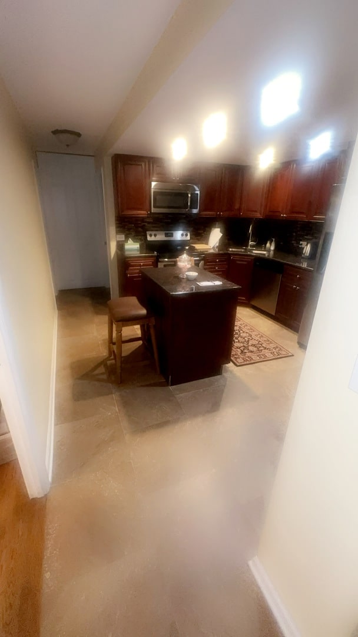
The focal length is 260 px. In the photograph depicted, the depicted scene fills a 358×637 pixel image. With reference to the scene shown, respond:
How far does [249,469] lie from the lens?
171 cm

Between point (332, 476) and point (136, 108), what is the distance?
98.9 inches

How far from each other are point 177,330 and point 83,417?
1021mm

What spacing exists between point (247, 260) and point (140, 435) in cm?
320

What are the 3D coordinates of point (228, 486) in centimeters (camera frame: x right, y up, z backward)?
(30, -103, -160)

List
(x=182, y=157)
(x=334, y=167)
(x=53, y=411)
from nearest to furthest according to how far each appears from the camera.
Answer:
(x=53, y=411) < (x=334, y=167) < (x=182, y=157)

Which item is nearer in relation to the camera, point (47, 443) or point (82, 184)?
point (47, 443)

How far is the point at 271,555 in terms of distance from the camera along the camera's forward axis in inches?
43.7

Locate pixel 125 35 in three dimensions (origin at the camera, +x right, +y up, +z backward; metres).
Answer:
(-0.28, 1.49, -1.38)

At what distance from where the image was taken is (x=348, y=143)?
2.85 m

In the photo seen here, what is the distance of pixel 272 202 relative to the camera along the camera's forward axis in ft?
13.2

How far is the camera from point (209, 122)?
2221 millimetres

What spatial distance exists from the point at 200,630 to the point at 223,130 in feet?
10.8

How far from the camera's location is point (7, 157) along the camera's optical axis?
5.41 feet

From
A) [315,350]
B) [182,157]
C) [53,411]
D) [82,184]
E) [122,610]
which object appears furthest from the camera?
[82,184]

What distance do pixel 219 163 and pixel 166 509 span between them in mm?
4425

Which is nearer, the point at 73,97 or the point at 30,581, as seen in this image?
the point at 30,581

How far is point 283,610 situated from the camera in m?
1.04

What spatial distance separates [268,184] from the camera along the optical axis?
4.04 metres

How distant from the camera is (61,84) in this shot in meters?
1.91

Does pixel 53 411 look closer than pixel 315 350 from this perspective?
No

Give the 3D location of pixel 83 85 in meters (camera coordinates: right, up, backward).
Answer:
(-0.70, 1.71, -1.92)

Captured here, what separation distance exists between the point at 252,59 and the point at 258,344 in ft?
8.57
